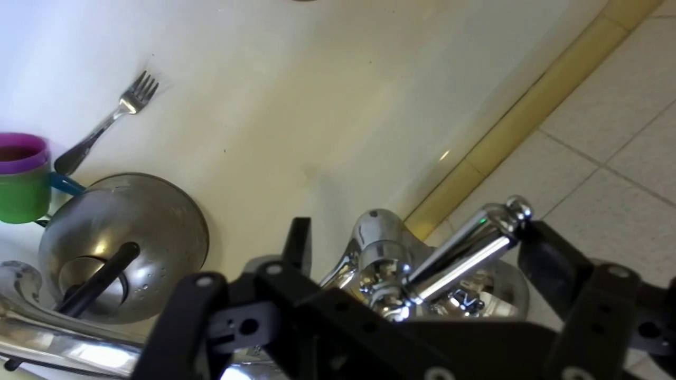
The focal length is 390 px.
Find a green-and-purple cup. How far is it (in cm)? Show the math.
Pixel: (24, 192)
Opposite edges: (42, 139), (42, 216)
Apparent size = 216 - 139 = 77 px
True size ~ 10.5 cm
Distance from the camera = focal length * true size / apparent size = 390 * 10.5 / 77 = 53.2 cm
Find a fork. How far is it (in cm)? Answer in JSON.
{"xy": [129, 104], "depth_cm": 49.1}
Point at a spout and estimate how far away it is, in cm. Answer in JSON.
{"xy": [63, 337], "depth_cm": 16.9}
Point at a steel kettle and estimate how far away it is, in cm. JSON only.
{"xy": [153, 237], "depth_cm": 47.4}
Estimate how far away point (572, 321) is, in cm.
8.6
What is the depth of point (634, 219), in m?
0.208
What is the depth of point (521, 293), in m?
0.234
